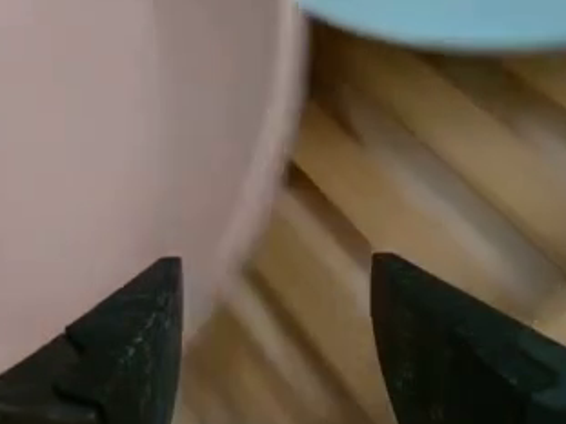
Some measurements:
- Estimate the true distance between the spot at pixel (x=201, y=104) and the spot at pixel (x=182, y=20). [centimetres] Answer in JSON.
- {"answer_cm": 2.7}
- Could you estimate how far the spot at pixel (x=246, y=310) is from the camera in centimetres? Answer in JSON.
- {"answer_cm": 15.8}
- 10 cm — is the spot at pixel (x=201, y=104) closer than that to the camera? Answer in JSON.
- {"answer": false}
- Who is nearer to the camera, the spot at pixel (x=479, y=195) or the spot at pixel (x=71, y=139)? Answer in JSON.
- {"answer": "spot at pixel (x=479, y=195)"}
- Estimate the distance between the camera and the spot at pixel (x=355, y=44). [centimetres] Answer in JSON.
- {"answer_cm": 16.3}
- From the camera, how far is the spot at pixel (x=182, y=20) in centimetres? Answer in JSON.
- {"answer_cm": 16.7}
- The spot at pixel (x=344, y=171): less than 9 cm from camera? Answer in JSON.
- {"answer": false}
